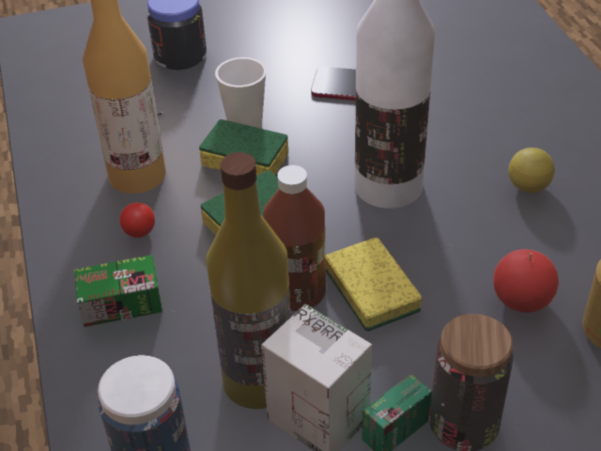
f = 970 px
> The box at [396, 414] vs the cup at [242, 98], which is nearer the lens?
box
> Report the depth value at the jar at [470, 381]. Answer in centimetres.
88.2
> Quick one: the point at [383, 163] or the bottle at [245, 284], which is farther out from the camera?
point at [383, 163]
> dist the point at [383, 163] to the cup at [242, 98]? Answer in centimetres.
22.8
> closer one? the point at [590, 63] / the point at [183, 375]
point at [183, 375]
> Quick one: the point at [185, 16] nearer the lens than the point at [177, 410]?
no
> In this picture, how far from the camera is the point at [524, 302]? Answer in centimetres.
105.5
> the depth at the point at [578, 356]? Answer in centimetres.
104.5
